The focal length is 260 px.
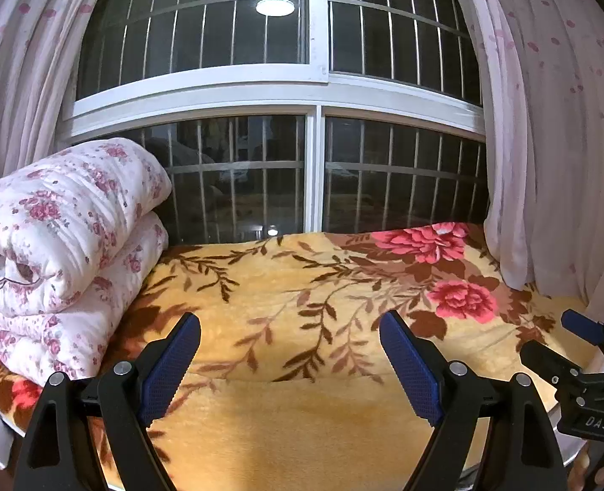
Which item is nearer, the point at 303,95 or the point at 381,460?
the point at 381,460

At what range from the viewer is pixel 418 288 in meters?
0.579

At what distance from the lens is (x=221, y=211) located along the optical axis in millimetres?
878

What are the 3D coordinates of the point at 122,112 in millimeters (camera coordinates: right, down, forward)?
(-514, -388, 545)

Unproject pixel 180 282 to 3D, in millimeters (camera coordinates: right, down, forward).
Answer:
(-271, 82, 536)

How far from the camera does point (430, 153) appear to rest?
2.836ft

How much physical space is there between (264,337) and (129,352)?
24.3 cm

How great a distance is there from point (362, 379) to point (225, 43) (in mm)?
979

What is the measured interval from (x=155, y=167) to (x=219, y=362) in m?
0.511

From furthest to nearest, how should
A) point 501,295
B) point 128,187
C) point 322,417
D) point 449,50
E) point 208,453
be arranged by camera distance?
point 449,50 > point 501,295 > point 128,187 > point 322,417 > point 208,453

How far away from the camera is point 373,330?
0.454m

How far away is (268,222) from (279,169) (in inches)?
7.54

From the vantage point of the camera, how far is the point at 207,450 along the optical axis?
206mm

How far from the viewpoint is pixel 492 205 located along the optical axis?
2.085 ft

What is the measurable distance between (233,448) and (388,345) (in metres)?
0.237

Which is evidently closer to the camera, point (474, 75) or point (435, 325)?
point (435, 325)

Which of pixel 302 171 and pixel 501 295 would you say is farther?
pixel 302 171

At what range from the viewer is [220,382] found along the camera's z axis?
0.313m

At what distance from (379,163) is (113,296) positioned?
2.870 feet

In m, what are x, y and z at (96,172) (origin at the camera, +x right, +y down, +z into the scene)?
(-0.394, -0.142, 0.371)

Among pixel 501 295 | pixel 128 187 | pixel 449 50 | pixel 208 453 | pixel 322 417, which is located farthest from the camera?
pixel 449 50

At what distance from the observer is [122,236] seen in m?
0.409

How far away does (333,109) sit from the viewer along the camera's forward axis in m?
0.640
